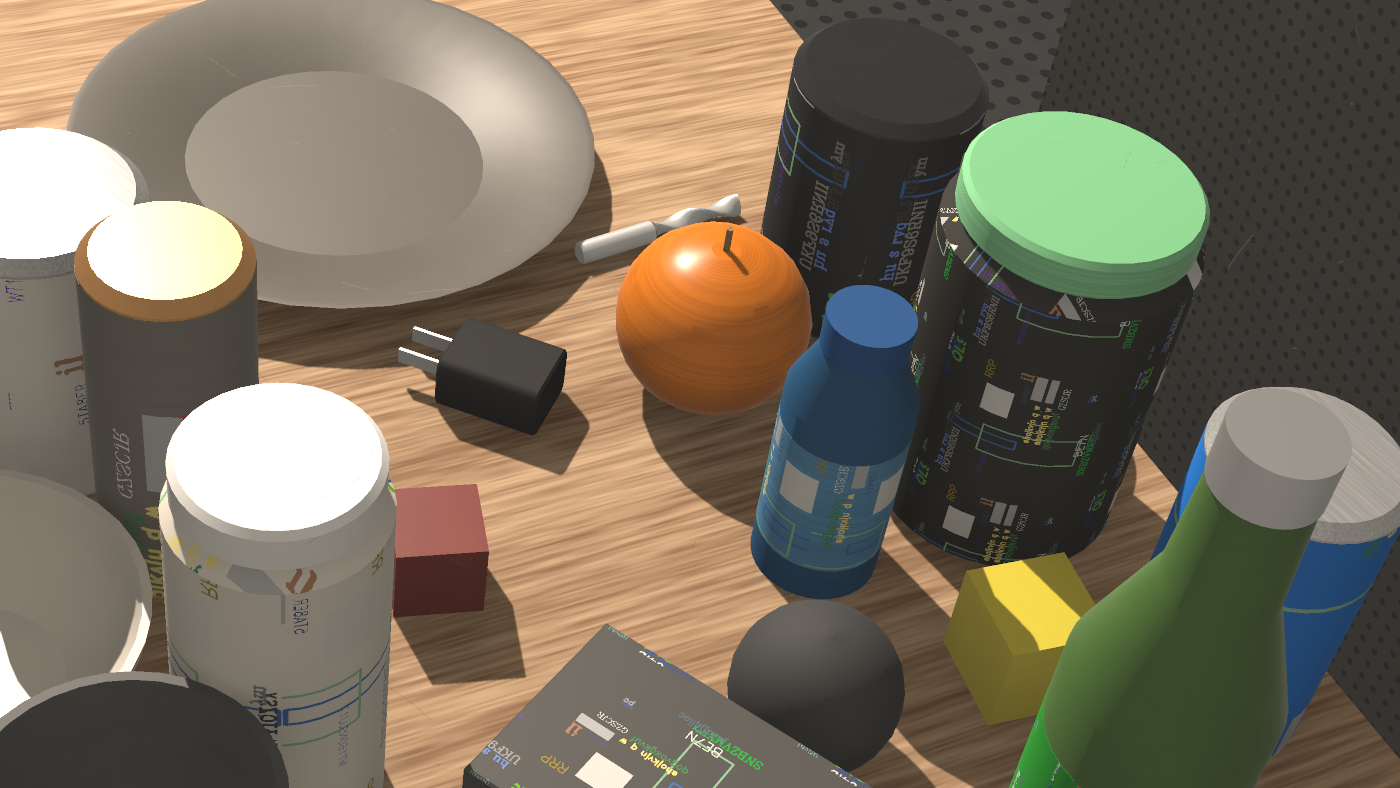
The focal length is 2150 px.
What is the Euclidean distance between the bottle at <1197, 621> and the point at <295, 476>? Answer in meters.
The bottle at <1197, 621> and the point at <295, 476> are 0.233 meters apart.
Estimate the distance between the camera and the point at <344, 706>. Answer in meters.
The point at <344, 706> sits 0.605 meters from the camera.
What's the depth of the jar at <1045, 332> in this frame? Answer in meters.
Seen from the camera, the jar at <1045, 332> lies at a depth of 0.691 meters.
